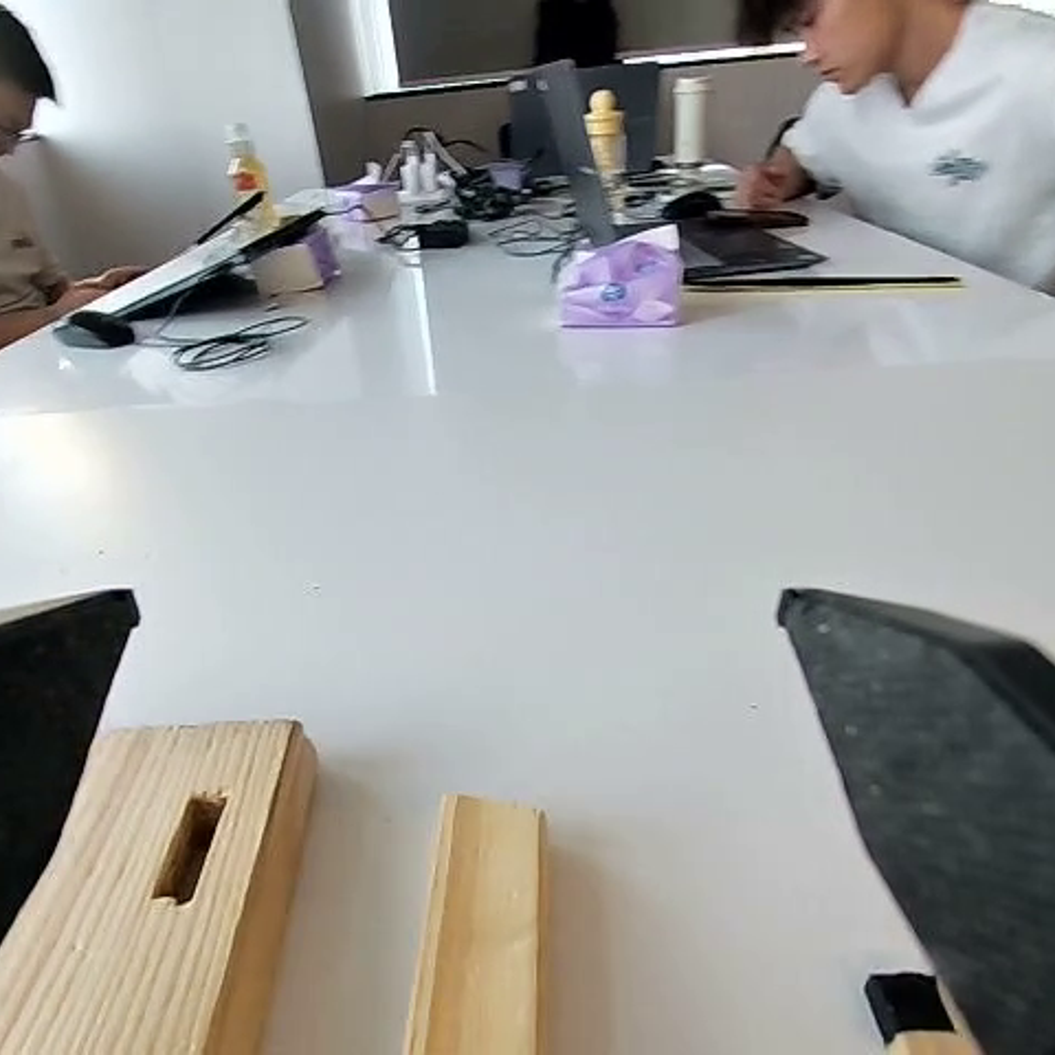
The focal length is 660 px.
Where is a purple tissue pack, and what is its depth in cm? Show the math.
Position in the image: (625, 284)
Edge pixels: (561, 276), (680, 276)
Apparent size = 680 - 561 = 119 px
Physical size: about 11.8 cm
Depth = focal length * physical size / apparent size = 660 * 11.8 / 119 = 65.4 cm
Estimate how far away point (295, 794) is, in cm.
23.7
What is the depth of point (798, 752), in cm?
24.9
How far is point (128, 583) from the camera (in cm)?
37.7
